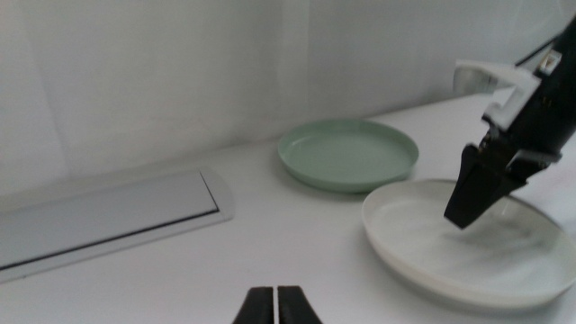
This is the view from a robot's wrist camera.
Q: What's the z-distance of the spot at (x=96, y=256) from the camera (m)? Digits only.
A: 0.387
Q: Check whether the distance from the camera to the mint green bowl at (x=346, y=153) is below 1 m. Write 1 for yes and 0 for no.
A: 1
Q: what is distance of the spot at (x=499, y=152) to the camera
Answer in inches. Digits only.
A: 12.7
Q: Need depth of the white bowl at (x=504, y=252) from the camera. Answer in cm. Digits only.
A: 37.0
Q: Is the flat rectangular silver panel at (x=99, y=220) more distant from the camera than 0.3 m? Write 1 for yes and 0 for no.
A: 1
